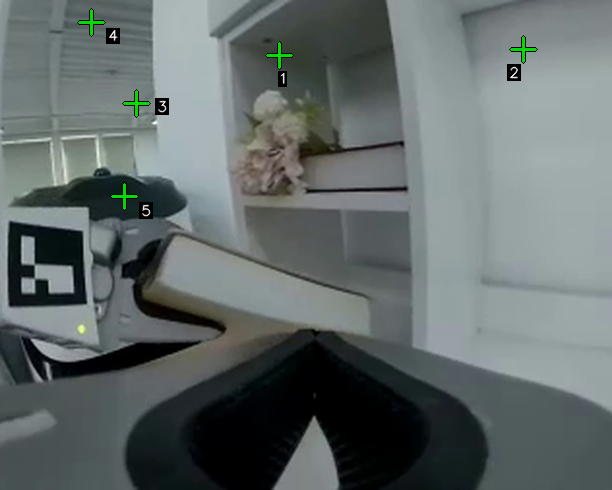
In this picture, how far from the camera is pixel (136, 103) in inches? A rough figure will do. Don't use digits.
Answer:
one hundred seventy-two inches
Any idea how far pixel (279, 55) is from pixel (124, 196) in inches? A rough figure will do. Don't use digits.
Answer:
twenty inches
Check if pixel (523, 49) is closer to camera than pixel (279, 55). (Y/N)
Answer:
Y
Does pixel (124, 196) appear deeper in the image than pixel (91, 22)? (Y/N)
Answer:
N
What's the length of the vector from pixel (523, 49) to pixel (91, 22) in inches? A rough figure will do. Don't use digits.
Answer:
one hundred twenty-three inches
